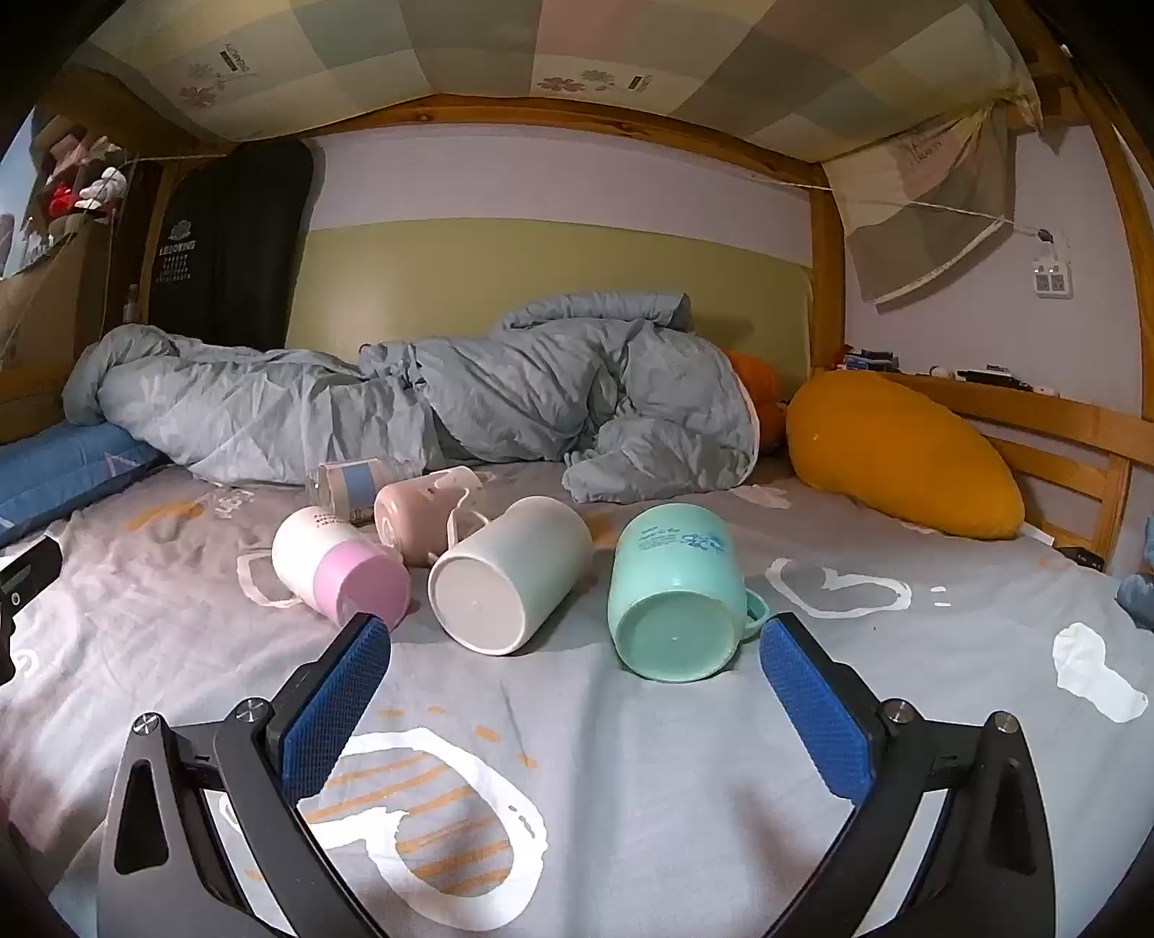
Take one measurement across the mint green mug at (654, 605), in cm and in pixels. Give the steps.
Real size ≈ 8.5 cm
Endpoints: (608, 629), (737, 564)
Apparent size = √((737 − 608)² + (629 − 564)²) = 144 px
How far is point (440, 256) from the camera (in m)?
0.95
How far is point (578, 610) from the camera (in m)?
0.32
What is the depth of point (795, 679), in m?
0.09
